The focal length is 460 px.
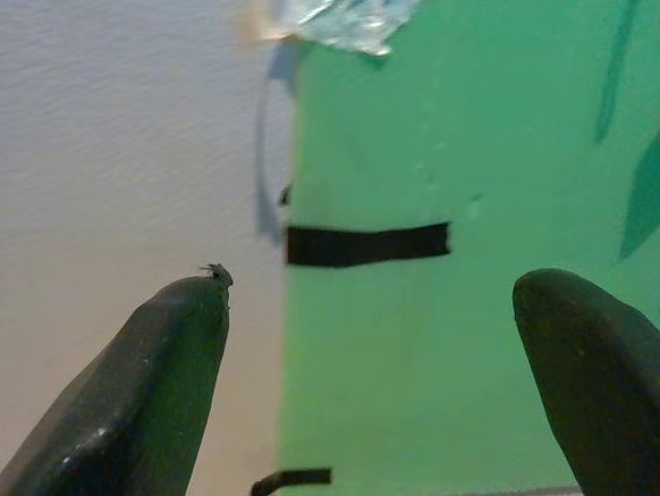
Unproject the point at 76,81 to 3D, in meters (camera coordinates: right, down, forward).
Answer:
(-0.080, -0.053, 0.148)

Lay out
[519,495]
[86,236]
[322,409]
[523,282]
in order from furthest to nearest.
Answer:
[519,495] > [322,409] > [86,236] > [523,282]

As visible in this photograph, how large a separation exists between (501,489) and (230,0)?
0.963 feet

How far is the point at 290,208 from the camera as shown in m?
0.17

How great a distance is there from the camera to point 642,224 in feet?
0.62

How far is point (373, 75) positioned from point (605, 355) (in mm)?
115

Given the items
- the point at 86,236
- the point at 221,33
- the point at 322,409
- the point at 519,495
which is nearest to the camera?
the point at 221,33

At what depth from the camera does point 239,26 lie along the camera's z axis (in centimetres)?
14.2

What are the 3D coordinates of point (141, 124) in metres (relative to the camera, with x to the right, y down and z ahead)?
(-0.063, -0.041, 0.156)

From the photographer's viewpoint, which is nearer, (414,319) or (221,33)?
(221,33)

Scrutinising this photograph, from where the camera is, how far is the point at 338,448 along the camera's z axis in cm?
24.2

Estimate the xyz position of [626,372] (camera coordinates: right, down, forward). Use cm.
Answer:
(4.1, 1.7, 6.4)

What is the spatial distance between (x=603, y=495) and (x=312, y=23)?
136mm

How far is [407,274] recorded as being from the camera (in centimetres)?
19.3

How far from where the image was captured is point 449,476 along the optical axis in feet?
0.87

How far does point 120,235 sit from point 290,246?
64 millimetres

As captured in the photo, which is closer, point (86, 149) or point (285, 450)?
point (86, 149)

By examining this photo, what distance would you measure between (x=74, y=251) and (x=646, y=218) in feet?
0.75

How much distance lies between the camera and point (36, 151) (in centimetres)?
15.8

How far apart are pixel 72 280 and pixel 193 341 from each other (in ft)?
0.44

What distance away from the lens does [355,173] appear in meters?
0.17

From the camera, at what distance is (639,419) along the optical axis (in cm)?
6.1

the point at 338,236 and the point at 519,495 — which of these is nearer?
the point at 338,236
